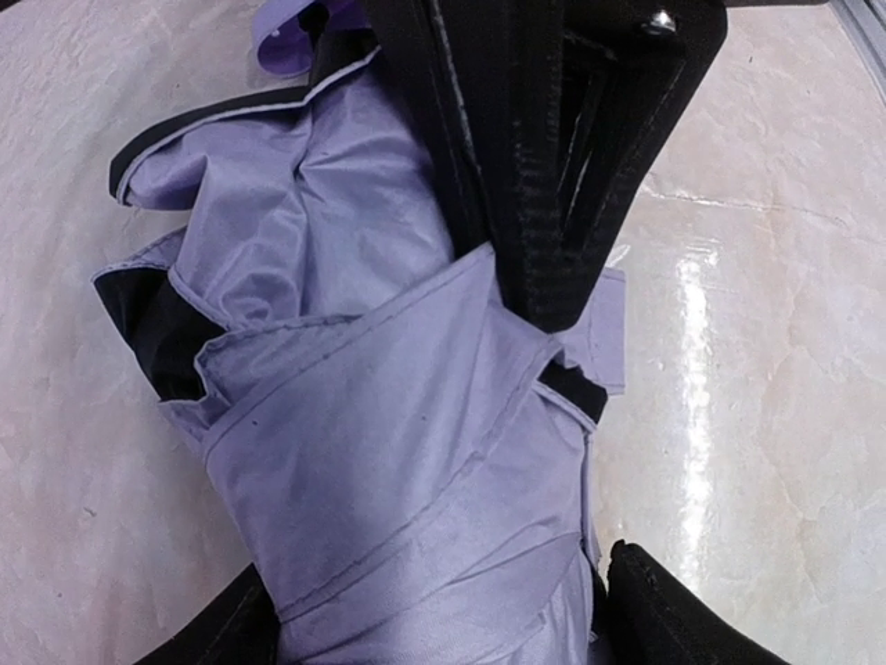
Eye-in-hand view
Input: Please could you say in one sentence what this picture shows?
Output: It shows a close-up of a wrapped, light purple cloth item with black parts, next to a black rigid piece, over a shiny pale surface.
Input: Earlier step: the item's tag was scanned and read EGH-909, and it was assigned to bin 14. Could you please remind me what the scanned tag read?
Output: EGH-909
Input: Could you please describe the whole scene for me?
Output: A folded or wrapped bundle of light purple fabric with black parts fills the middle of the view. A black, rigid piece reaches down from the top and touches the fabric, and dark gripper tips show at the bottom edge. Behind them is a glossy, pale cream and pinkish surface with a bright streak of reflected light on the right.
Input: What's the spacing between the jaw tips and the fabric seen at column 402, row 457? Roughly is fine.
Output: 5 cm
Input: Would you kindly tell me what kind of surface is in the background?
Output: A glossy, pale, marble-look surface
